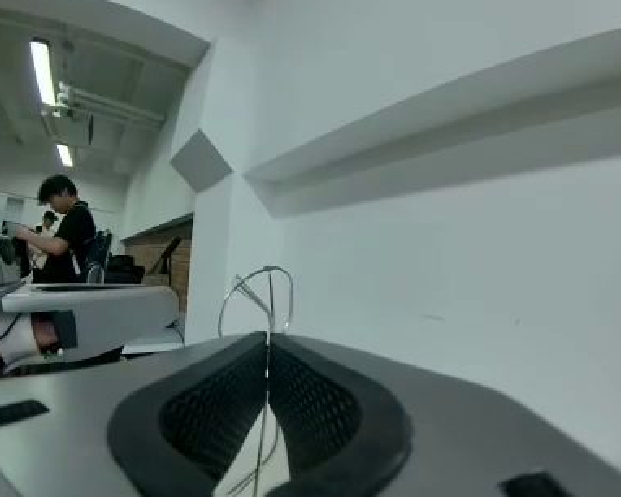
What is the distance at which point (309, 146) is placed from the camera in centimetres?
63.7

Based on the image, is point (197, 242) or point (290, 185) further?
point (197, 242)

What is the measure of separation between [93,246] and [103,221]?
16.985ft

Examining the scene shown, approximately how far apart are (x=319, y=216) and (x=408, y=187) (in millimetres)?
299

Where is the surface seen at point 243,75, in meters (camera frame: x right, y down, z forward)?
(-0.269, -0.727, 0.853)

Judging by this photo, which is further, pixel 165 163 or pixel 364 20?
pixel 165 163

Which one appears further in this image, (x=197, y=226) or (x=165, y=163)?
(x=165, y=163)

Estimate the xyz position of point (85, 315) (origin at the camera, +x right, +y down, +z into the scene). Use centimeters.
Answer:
(-10.9, 3.7, 9.1)

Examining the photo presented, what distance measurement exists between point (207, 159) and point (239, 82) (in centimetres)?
36.4

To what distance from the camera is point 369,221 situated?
65.6 cm

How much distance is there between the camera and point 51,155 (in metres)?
3.229

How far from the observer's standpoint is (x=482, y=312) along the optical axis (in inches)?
17.96

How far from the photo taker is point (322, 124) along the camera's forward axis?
1.890ft

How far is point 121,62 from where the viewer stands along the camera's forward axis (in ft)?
6.013

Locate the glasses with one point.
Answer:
[260, 294]

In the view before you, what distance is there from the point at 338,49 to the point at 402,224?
50.4 centimetres

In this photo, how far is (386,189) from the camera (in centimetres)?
62.5

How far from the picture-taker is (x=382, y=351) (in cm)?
60.0
